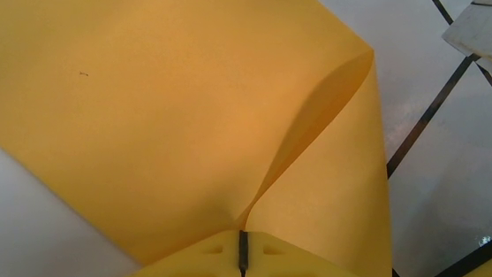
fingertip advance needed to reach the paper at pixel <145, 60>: 0.9 inches.
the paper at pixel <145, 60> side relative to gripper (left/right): Left.
